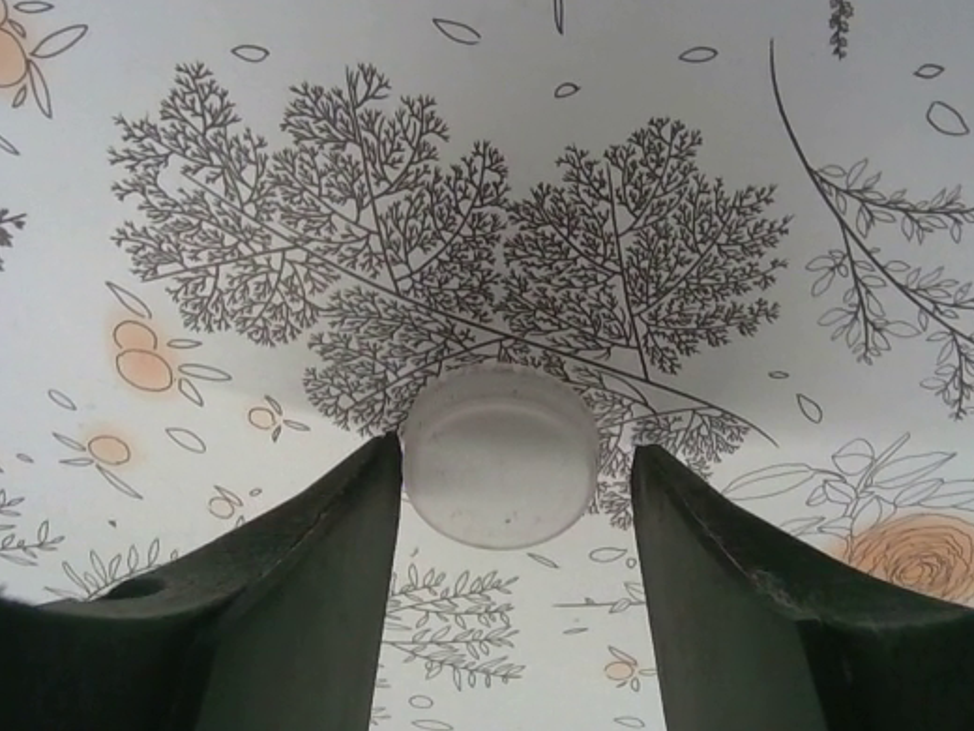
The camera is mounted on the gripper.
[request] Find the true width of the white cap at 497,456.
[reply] I'd estimate 3.8 cm.
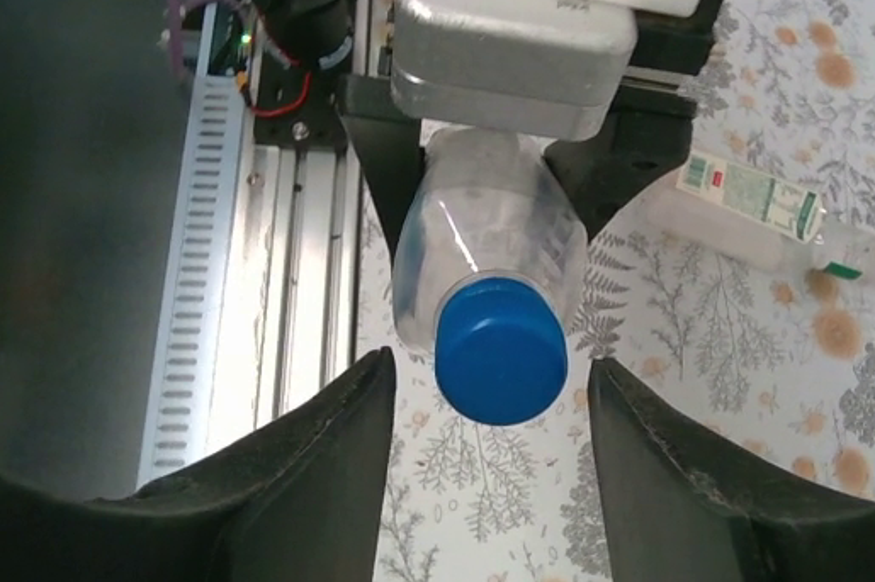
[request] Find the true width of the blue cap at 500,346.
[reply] I'd estimate 3.0 cm.
